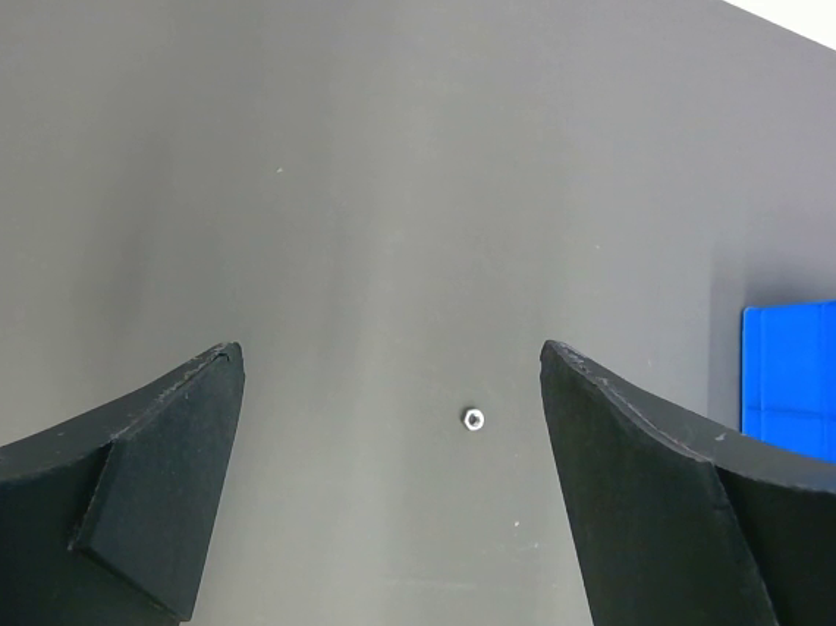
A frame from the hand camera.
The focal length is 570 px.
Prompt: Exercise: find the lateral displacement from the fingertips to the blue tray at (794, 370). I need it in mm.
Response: 308mm right

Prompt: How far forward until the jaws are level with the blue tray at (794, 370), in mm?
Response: Approximately 148mm

